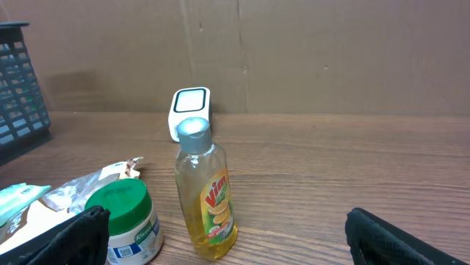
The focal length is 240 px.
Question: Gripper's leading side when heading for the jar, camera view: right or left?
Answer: left

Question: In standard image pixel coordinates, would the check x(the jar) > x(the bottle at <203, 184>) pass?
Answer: no

